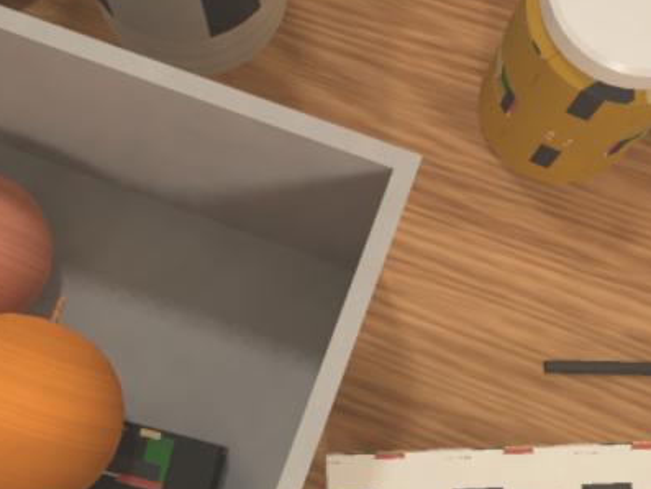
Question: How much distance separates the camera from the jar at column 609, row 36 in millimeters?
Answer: 324 millimetres

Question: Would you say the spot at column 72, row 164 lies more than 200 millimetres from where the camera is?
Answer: yep

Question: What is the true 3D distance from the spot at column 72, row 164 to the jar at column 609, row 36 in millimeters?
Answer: 234 millimetres

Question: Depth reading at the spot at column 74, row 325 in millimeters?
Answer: 426 millimetres

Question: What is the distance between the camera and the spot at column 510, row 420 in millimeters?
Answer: 423 millimetres

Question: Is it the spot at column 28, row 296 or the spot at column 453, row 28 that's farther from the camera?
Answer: the spot at column 453, row 28

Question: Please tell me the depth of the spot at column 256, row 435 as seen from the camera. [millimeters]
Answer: 417 millimetres

